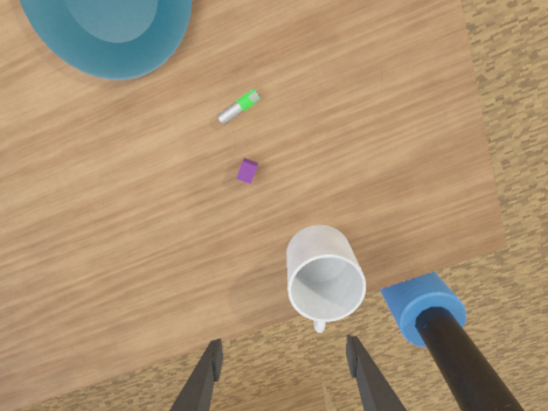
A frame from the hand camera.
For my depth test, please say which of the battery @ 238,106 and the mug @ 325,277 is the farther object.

the mug

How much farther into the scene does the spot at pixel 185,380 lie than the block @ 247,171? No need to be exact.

about 1122 mm

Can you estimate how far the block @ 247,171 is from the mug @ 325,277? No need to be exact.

about 178 mm

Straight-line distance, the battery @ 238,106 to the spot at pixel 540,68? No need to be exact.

about 1192 mm

